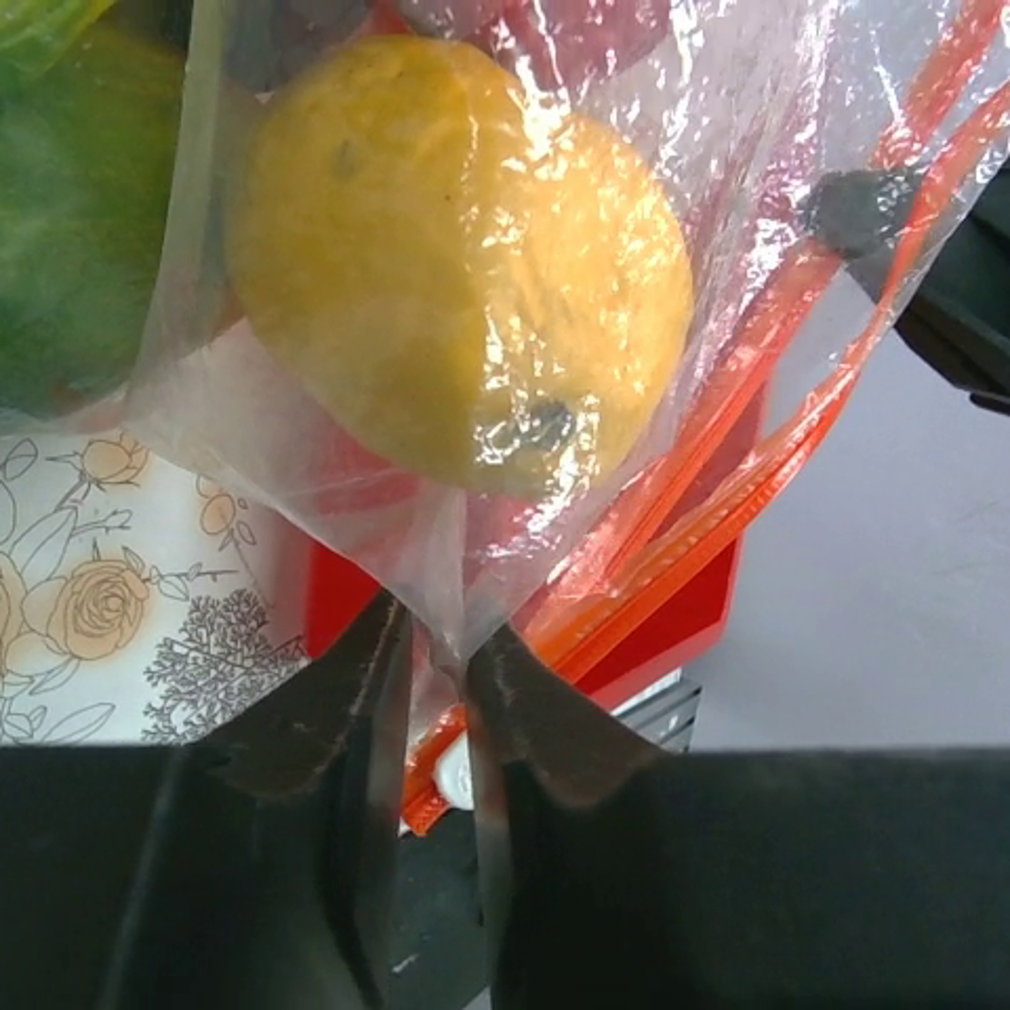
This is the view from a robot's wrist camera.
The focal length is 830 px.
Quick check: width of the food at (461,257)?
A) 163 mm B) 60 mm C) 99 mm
B
